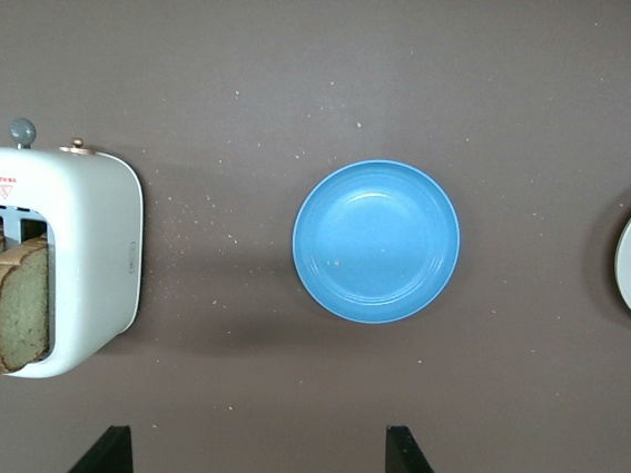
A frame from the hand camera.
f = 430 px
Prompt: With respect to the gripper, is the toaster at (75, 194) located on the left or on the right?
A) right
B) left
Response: B) left

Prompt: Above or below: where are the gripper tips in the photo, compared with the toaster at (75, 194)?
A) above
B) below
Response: B) below

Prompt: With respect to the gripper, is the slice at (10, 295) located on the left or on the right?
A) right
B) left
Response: B) left

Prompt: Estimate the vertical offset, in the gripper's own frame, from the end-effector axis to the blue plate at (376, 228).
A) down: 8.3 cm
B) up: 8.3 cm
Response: B) up: 8.3 cm

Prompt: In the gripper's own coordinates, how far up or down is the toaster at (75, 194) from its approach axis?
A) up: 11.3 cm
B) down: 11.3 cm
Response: A) up: 11.3 cm

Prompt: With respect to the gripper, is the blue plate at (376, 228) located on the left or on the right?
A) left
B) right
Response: B) right

